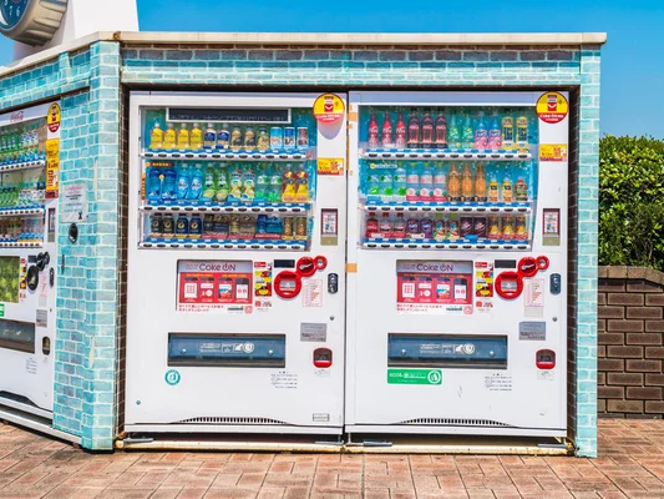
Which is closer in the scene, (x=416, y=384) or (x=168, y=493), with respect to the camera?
(x=168, y=493)

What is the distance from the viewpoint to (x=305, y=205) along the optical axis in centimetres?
614

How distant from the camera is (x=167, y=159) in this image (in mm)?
6224

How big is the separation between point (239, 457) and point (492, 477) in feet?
6.34

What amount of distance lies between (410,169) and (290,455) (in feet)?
8.25

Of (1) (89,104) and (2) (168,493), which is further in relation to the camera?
(1) (89,104)

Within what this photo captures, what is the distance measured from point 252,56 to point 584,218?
2.97m

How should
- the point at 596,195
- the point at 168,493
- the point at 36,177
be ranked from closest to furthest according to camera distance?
the point at 168,493 < the point at 596,195 < the point at 36,177

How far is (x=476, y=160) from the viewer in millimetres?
6249

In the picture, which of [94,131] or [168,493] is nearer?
[168,493]

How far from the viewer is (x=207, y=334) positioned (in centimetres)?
622

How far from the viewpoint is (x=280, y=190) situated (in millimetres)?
6332

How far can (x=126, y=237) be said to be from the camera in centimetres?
626

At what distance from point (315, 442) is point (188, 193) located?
2.28m

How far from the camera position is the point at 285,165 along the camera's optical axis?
636 centimetres

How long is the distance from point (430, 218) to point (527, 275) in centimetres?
90

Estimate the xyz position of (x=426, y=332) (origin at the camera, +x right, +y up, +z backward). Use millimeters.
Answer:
(769, -673, -6152)

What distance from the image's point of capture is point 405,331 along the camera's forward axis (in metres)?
6.16

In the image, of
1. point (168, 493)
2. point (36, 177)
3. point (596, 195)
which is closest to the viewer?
point (168, 493)

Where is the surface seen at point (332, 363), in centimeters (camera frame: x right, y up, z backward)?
(0, -92, -613)

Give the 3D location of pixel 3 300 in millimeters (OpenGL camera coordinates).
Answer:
(-3138, -481, -7233)

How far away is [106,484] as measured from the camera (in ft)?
17.0

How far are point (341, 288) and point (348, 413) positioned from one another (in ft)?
3.29
